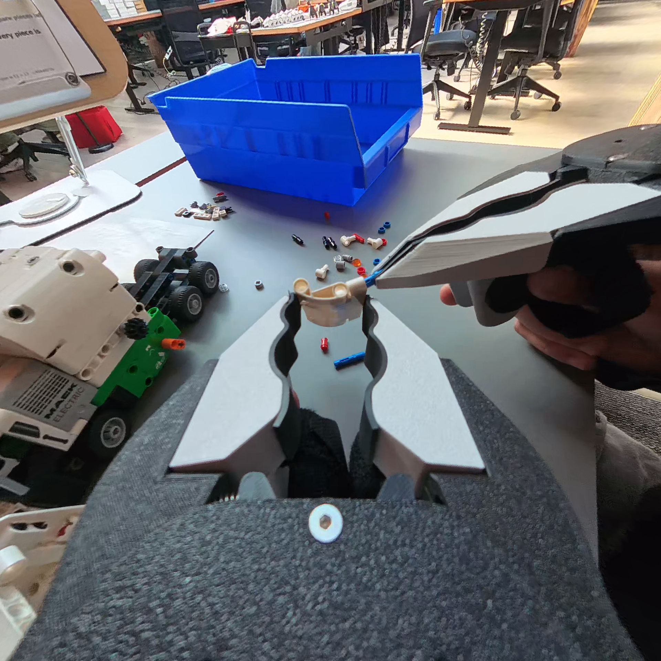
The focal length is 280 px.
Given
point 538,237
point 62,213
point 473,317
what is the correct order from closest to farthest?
point 538,237
point 473,317
point 62,213

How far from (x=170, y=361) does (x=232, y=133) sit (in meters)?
0.282

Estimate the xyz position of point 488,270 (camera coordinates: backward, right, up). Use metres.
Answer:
(-0.110, 0.063, 0.024)

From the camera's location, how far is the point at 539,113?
2.421 meters

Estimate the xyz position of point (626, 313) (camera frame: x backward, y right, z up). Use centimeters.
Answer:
(-11.5, 12.3, 0.7)

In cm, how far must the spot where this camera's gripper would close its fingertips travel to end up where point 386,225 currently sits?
18.9

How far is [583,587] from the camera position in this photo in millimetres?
46

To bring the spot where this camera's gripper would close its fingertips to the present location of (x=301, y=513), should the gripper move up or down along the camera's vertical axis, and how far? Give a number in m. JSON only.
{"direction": "down", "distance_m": 0.048}

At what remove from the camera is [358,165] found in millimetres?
288

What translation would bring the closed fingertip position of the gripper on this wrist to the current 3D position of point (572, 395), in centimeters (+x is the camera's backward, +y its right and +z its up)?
(-2.2, 15.2, -5.5)

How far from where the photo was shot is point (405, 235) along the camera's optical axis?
29.2 centimetres

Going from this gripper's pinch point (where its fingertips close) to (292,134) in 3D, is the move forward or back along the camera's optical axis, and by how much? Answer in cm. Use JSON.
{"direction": "forward", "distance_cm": 14.1}

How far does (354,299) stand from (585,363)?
15.2 centimetres

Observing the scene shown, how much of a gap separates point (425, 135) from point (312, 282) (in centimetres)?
270.5

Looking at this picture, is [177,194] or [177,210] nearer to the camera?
[177,210]

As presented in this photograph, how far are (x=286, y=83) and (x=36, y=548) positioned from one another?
591 millimetres

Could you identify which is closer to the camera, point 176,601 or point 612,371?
point 176,601

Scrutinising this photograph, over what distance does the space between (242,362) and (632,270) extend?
0.152 m

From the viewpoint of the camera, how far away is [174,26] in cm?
324.4

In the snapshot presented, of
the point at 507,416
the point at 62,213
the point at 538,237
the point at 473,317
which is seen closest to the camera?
the point at 538,237

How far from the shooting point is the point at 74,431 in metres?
0.147

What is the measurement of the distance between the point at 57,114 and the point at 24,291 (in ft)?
1.058

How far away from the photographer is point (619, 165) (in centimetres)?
11.6

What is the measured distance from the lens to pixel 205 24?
226.2 cm

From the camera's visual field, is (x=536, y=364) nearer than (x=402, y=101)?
Yes

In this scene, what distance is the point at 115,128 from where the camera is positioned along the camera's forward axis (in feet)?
10.074

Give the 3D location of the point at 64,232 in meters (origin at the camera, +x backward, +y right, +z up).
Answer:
(-0.363, -0.348, 0.128)
